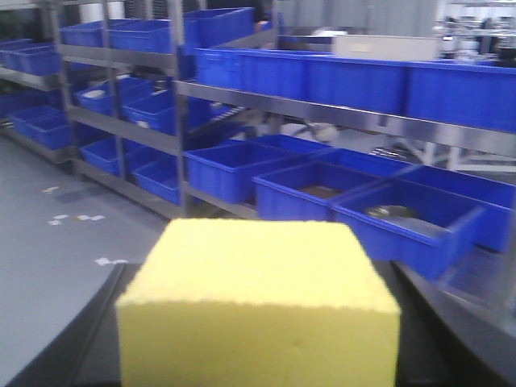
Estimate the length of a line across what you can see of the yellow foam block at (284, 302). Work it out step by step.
True size ≈ 5.2 cm
Opposite edges: (116, 302), (397, 302)
Apparent size = 397 − 116 = 281 px
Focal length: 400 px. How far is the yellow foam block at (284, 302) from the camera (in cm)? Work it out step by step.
Depth = focal length × true size ÷ apparent size = 400 × 5.2 ÷ 281 = 7.4 cm
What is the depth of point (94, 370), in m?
0.076
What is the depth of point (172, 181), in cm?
236.5
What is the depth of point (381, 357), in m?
0.074
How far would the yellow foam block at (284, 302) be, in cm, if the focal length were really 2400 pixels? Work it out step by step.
Depth = focal length × true size ÷ apparent size = 2400 × 5.2 ÷ 281 = 44.4 cm
